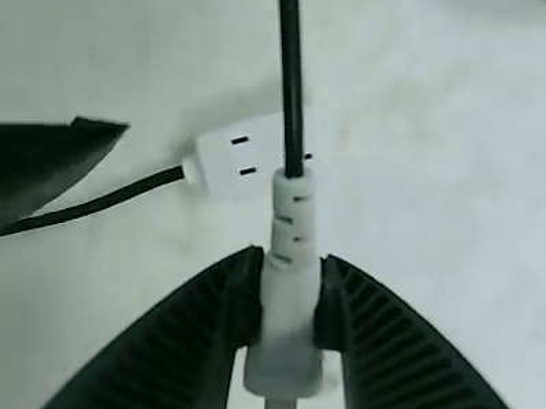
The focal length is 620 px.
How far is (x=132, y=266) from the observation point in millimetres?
264

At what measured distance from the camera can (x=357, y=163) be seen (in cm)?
25.6

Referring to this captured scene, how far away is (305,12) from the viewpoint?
0.844ft

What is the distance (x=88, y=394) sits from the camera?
0.304 ft

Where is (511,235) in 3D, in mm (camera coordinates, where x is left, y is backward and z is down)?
(-98, -253, 13)

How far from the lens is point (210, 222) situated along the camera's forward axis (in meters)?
0.261

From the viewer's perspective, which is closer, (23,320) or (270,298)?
(270,298)

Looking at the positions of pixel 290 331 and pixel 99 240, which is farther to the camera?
pixel 99 240

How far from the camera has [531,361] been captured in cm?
25.4

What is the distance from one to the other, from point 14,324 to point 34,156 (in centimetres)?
15.7

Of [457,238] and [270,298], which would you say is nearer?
[270,298]

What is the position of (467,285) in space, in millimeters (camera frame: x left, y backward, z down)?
(-80, -255, 33)

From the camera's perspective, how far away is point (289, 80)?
12.0 cm

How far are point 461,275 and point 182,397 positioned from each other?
18.5 centimetres

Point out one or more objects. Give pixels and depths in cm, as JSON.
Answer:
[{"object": "white two-prong plug", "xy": [283, 348], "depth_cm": 13.0}]

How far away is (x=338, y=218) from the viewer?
0.258 meters

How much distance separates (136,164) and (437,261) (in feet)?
0.433

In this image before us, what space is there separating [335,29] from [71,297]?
157 mm
